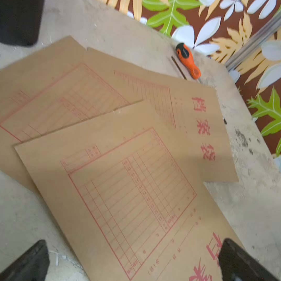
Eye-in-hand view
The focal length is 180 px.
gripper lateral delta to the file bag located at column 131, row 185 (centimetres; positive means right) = -0.8
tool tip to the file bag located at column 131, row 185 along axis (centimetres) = 14.0
